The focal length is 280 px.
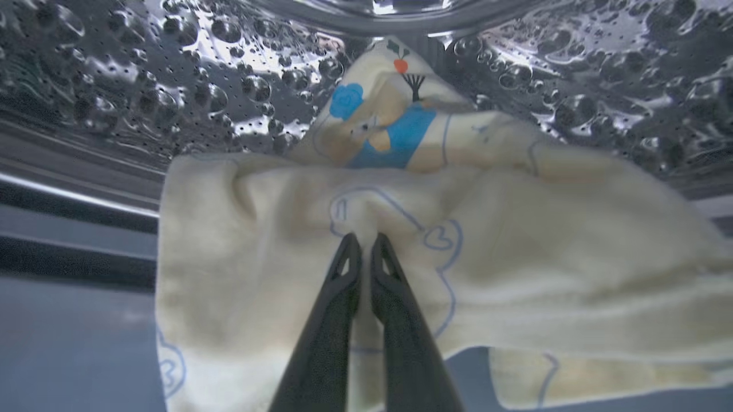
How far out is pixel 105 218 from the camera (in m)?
0.119

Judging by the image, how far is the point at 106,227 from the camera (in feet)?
0.390

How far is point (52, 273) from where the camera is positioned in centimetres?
10.4
